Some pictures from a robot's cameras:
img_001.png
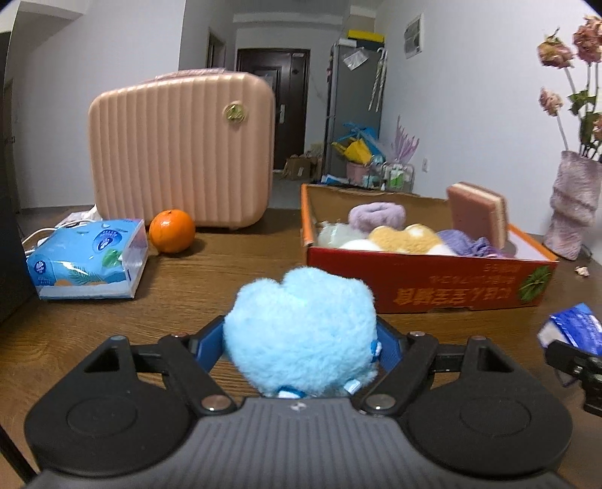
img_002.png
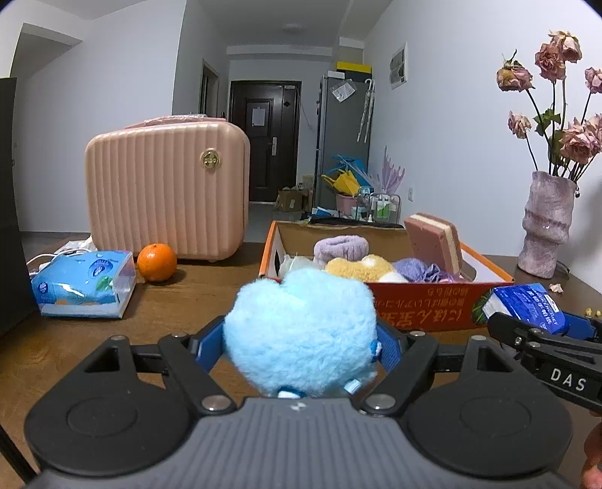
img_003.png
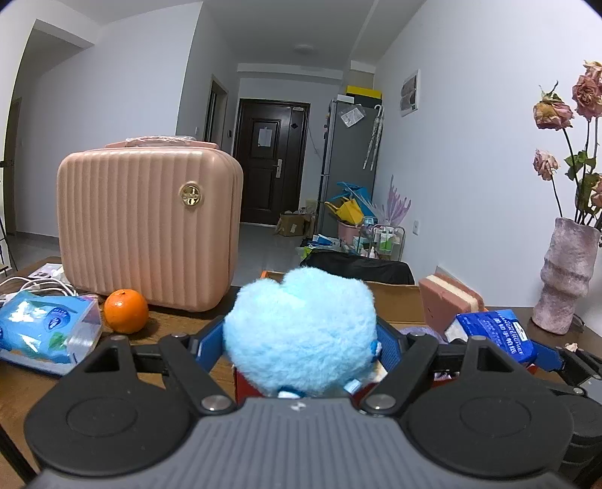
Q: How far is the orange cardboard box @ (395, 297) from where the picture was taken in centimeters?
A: 42.4
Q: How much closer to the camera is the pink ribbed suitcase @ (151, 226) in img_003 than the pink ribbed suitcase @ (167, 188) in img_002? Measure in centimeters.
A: 6.8
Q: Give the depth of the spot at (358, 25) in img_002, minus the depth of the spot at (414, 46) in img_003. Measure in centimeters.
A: 73.1
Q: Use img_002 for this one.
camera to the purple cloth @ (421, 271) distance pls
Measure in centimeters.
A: 36.4
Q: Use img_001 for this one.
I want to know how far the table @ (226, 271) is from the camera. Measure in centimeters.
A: 32.4
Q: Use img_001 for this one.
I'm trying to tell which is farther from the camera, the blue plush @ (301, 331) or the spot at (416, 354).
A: blue plush @ (301, 331)
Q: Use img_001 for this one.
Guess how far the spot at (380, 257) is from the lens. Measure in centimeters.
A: 23.3
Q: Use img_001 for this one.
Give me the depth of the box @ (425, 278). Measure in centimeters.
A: 24.5
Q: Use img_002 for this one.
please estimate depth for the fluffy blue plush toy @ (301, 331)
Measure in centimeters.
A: 10.7
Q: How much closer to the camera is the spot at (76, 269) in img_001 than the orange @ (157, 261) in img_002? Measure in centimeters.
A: 15.6
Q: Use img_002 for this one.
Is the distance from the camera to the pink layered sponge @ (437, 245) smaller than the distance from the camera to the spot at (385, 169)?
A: yes
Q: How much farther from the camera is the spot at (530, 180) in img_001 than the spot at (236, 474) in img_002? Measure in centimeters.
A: 71.7
